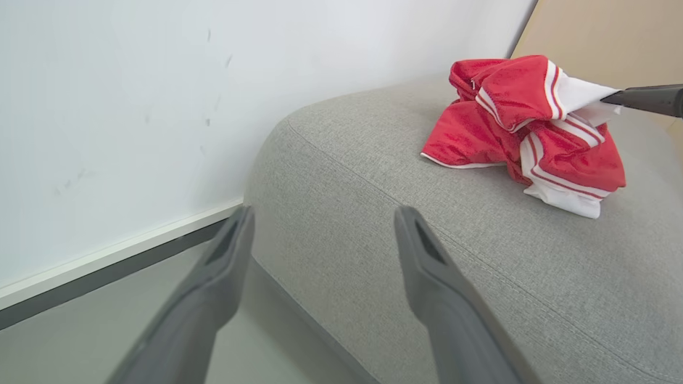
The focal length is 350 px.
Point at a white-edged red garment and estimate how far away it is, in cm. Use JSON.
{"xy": [526, 118], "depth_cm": 35.8}
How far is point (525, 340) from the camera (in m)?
0.313
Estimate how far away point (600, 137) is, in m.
0.344
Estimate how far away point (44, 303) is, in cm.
49.6
